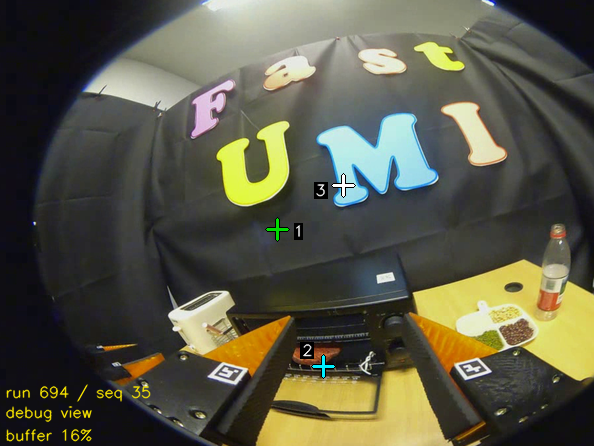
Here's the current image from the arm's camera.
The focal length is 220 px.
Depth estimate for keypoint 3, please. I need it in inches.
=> 24.0 inches, roughly.
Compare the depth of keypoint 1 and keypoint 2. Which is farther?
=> The farther one is keypoint 1.
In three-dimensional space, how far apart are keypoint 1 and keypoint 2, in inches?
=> About 19.6 inches.
